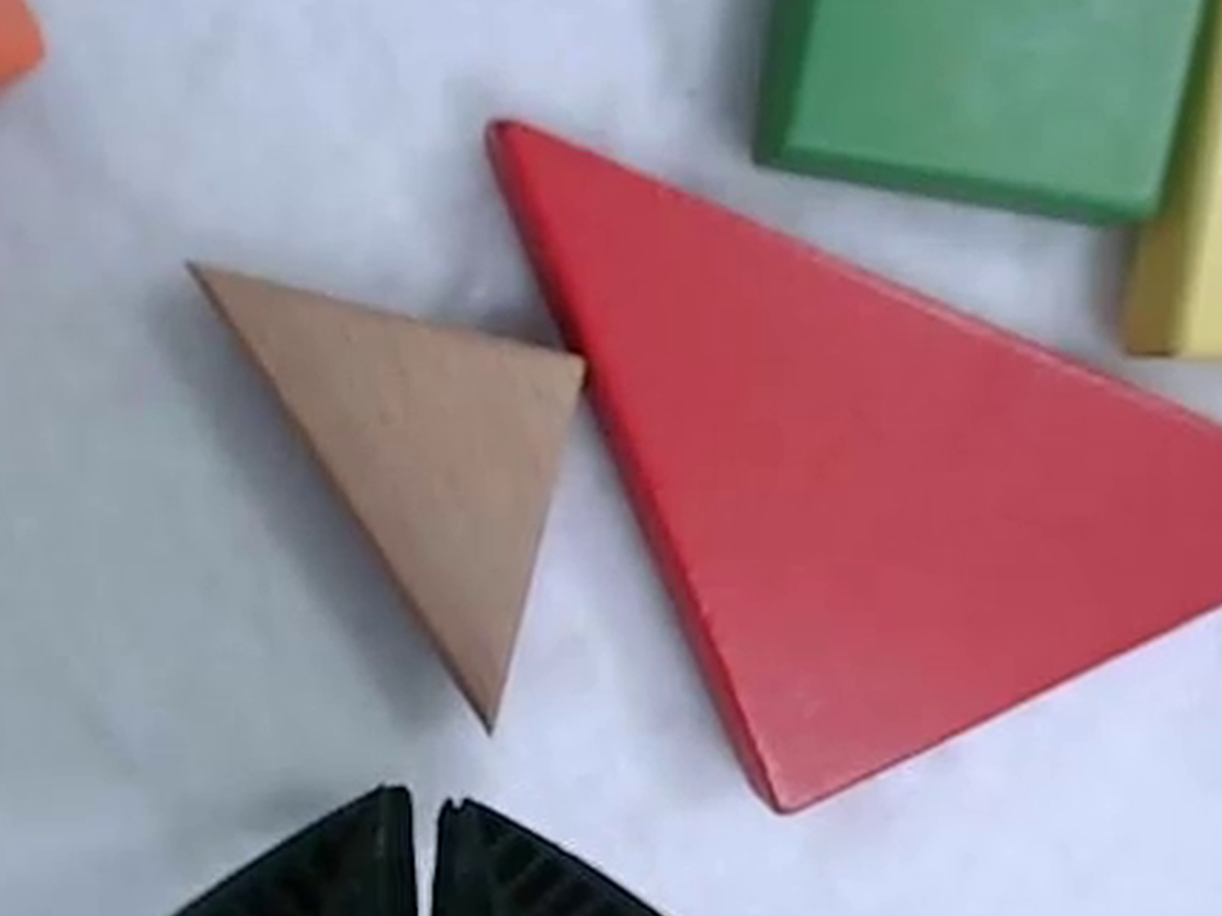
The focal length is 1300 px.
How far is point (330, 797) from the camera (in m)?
0.130
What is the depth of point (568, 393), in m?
0.113
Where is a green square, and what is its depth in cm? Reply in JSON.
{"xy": [977, 81], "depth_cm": 10.9}
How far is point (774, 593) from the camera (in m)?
0.121
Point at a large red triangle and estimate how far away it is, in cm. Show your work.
Pixel: (922, 510)
Endpoints: (744, 766), (943, 307)
Size in the image = sqrt((943 - 744)^2 + (766 - 307)^2) = 500 px
Physical size: about 4.6 cm
Depth = focal length * physical size / size in the image = 1300 * 4.6 / 500 = 12.0 cm
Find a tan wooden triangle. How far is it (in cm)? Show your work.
Pixel: (407, 445)
Endpoints: (340, 498), (566, 352)
Size in the image = sqrt((566 - 340)^2 + (498 - 352)^2) = 269 px
Physical size: about 2.3 cm
Depth = focal length * physical size / size in the image = 1300 * 2.3 / 269 = 11.1 cm
